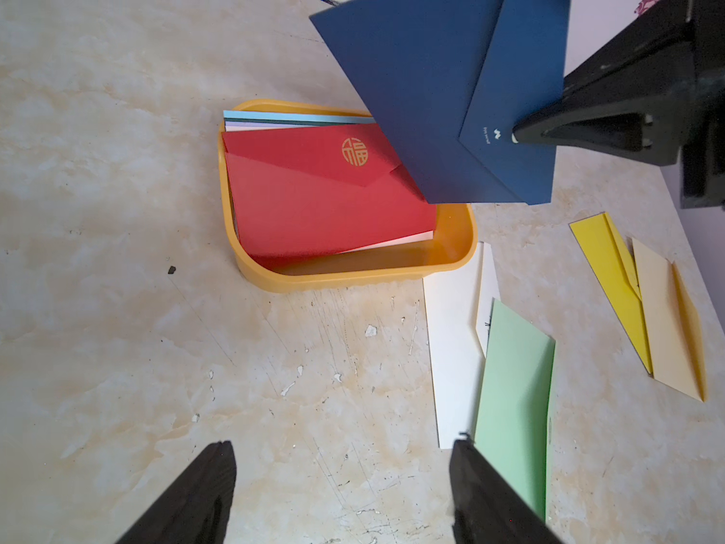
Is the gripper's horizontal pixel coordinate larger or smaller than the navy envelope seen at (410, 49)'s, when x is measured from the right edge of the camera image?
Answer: larger
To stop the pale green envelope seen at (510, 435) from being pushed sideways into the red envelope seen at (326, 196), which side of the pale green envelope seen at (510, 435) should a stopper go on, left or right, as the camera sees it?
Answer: left
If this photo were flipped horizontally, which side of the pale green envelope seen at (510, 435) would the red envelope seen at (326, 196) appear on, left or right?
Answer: right
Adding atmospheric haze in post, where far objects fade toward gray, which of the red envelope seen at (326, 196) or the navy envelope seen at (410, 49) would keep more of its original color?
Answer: the navy envelope
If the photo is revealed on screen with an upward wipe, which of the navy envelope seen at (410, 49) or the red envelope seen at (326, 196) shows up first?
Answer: the red envelope
